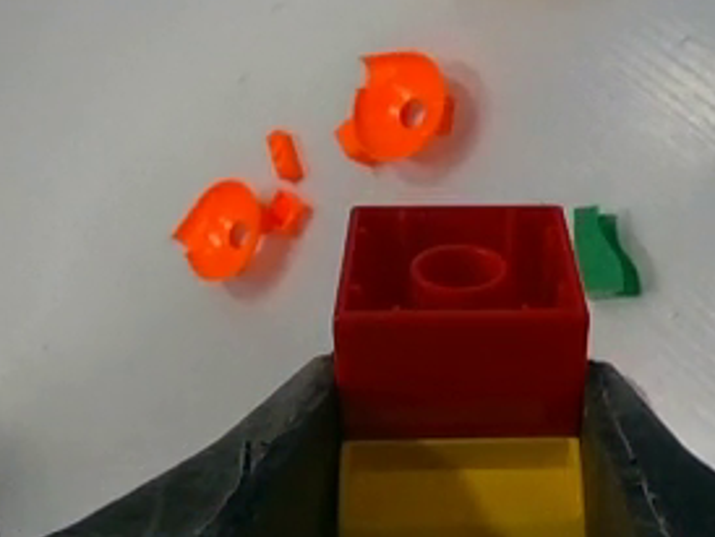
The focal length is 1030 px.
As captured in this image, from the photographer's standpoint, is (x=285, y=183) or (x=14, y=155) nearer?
(x=285, y=183)

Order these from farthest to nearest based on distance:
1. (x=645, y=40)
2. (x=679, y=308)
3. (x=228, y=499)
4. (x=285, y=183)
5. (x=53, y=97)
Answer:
(x=53, y=97) > (x=285, y=183) > (x=645, y=40) > (x=679, y=308) > (x=228, y=499)

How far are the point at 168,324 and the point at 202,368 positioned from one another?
0.035 meters

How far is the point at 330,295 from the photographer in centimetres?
45.4

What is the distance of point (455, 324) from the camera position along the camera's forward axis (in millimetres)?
125

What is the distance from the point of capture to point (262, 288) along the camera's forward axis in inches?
18.98

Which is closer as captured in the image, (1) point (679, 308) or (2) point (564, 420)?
(2) point (564, 420)

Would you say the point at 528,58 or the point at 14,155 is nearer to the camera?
the point at 528,58

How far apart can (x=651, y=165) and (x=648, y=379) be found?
0.078 metres

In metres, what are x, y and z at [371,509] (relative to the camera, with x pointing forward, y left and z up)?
(0.129, -0.002, -0.030)

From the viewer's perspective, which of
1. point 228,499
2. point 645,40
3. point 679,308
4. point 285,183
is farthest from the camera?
point 285,183

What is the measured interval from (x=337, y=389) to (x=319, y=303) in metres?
0.325

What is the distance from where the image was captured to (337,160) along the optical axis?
46.7cm

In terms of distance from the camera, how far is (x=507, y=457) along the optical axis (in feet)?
0.432

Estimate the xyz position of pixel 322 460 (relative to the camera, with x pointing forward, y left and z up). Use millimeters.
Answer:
(124, 4, -23)

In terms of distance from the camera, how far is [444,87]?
1.360ft

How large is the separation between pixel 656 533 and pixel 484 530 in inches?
1.85

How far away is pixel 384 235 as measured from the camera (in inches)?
5.82

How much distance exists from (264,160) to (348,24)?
75mm

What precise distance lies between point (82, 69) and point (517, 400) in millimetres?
528

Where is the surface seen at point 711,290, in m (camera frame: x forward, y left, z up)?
(0.341, -0.122, -0.008)

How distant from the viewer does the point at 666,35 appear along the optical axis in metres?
0.371

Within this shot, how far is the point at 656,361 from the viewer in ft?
1.146
